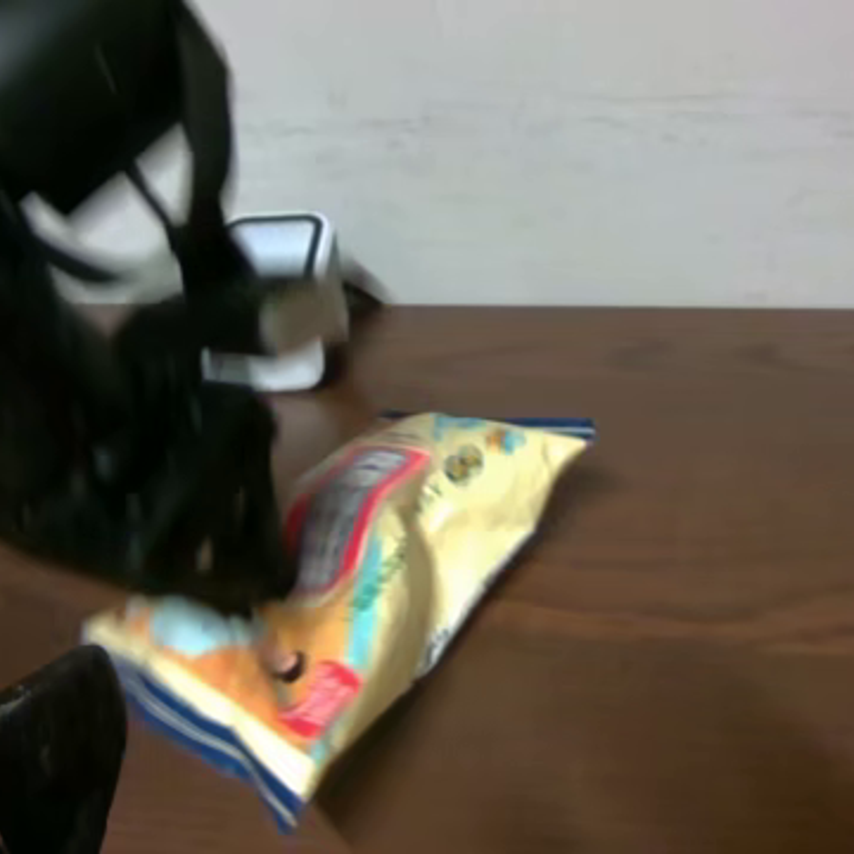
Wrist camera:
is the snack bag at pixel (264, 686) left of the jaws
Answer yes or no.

yes

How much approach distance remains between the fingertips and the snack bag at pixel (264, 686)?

121 millimetres

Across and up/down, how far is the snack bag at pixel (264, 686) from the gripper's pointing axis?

77 millimetres left / 111 millimetres down

